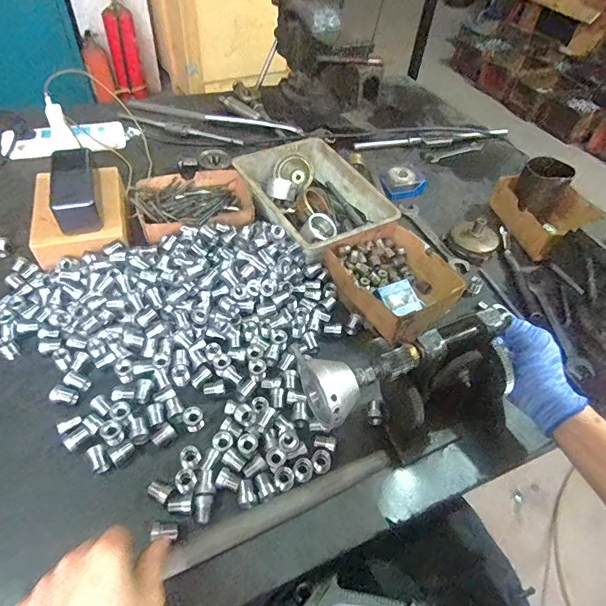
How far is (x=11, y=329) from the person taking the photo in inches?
20.62

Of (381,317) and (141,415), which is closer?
(141,415)

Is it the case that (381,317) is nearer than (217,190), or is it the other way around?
(381,317)

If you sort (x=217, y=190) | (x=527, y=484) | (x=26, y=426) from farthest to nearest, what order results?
(x=527, y=484) → (x=217, y=190) → (x=26, y=426)

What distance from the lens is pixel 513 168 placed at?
913 mm

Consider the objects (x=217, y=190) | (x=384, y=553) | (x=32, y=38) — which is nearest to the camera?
(x=384, y=553)

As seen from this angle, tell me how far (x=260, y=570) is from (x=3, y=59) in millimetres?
2263

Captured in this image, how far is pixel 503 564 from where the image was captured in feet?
1.724

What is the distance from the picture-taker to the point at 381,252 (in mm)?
652

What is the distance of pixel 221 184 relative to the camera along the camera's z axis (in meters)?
0.728

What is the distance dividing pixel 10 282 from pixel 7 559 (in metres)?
0.347

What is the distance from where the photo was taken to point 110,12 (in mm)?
1832

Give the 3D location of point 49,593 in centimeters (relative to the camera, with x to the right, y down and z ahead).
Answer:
(-15.6, 17.9, 26.1)

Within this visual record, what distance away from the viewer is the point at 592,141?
7.468 feet

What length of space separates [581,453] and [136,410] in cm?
46.2

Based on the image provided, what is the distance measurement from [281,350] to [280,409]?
0.268 feet

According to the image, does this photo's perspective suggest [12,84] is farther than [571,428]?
Yes

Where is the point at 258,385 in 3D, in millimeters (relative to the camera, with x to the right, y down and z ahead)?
(-51, 96, 494)

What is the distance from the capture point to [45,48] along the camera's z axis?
183.9 cm

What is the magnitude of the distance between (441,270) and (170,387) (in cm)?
39.7

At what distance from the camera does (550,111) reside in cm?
232.9

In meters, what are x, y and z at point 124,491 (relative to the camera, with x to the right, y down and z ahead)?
(-0.181, 0.191, 0.430)

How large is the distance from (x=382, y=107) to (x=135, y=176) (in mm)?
613
